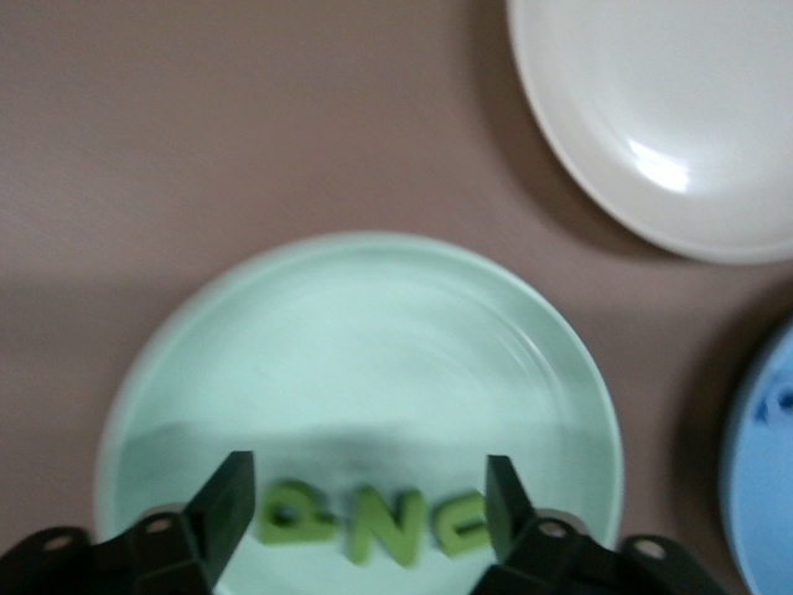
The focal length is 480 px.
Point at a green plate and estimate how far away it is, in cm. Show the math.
Location: (378, 360)
Edge pixels: (112, 414), (613, 414)
Span in the image = 613 - 112 = 501 px
Physical span ≈ 19.7 cm
Distance from the camera = focal length * physical span / span in the image = 480 * 19.7 / 501 = 18.9 cm
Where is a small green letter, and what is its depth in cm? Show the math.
Location: (461, 527)
Edge pixels: (454, 500), (470, 549)
Span in the image = sqrt((470 - 454)^2 + (549 - 500)^2) = 52 px
Physical span ≈ 2.2 cm
Distance from the camera = focal length * physical span / span in the image = 480 * 2.2 / 52 = 20.3 cm
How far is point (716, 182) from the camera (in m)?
0.207
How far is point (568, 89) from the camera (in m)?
0.197
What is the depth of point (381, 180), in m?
0.195
